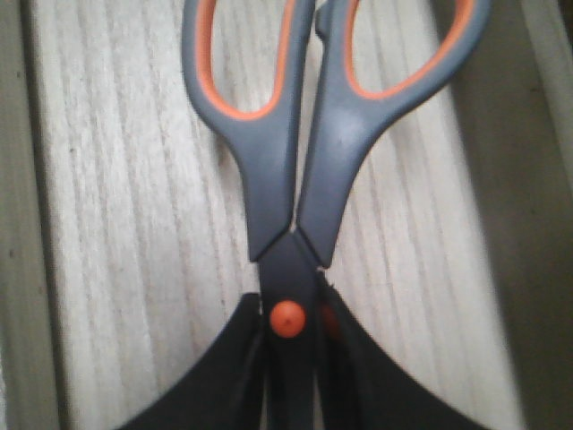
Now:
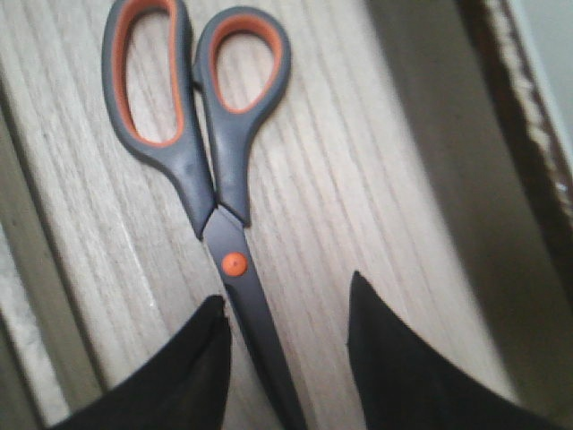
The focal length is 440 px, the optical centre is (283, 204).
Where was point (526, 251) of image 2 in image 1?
out of view
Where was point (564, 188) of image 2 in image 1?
out of view
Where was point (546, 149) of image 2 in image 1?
out of view
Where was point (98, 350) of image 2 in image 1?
[75, 418]
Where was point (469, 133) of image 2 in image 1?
[545, 236]
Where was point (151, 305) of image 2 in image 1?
[148, 372]
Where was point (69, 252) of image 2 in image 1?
[68, 289]
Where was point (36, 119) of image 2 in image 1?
[67, 126]
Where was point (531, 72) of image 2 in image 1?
out of view
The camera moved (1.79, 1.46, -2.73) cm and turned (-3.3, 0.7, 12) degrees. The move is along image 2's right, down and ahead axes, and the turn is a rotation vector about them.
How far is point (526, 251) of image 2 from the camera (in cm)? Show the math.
Same point in image 1: out of view, so can't triangulate
Depth by eye ≈ 22.0 cm
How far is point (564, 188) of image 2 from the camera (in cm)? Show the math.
Same point in image 1: out of view, so can't triangulate
Depth by eye ≈ 12.6 cm
